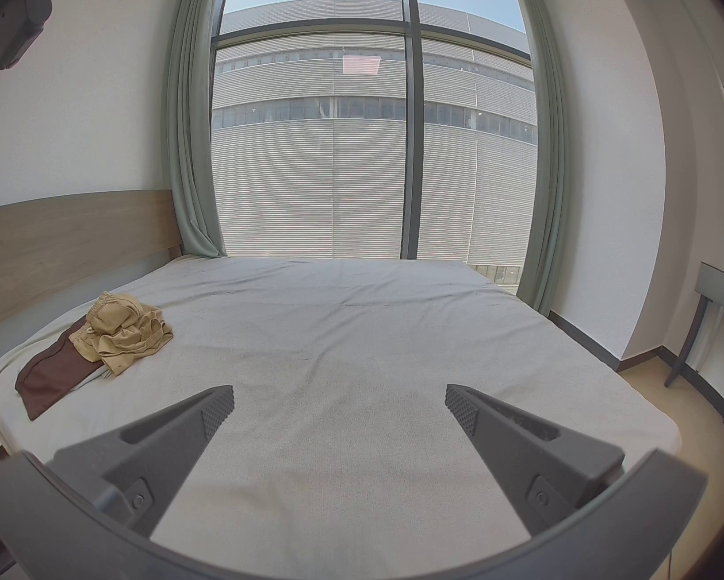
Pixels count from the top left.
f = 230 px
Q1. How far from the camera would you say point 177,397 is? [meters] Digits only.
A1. 0.362

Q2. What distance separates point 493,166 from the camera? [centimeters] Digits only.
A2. 133.4

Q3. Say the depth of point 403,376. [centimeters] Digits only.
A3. 49.4

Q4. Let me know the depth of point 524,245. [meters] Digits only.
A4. 1.534

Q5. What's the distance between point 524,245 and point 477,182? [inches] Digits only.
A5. 24.4

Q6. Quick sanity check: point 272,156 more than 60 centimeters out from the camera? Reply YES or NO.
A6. YES

